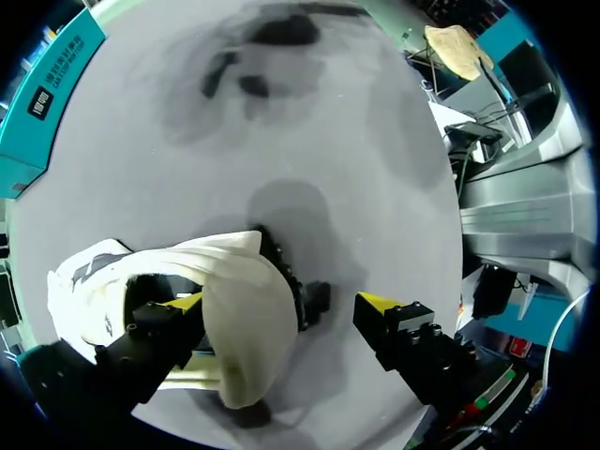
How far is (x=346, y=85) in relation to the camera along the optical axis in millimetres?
182

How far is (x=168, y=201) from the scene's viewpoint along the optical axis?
15.3 cm

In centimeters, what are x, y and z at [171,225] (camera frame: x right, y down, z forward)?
(-10.8, 0.1, 15.3)

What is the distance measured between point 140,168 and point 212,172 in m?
0.083

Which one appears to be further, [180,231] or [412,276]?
[412,276]

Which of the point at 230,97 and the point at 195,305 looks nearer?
the point at 195,305

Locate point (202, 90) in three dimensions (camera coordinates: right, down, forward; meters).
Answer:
(-0.096, -0.143, 0.160)

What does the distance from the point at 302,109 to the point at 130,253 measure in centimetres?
22.1

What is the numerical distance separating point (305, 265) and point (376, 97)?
208mm

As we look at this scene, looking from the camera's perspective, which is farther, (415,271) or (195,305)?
(415,271)

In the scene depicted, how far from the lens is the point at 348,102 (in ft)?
0.594

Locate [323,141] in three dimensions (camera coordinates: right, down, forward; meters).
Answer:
(0.030, -0.079, 0.175)

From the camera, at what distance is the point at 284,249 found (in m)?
0.166

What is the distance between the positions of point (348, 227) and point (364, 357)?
147mm

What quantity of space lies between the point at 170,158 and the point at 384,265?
23.2 cm

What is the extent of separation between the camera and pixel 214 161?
0.527ft

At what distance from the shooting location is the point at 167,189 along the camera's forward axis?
0.503 ft

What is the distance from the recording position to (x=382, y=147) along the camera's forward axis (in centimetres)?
18.4

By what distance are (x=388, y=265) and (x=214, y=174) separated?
186 millimetres

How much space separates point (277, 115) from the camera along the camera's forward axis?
0.170m

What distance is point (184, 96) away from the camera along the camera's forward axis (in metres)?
0.157
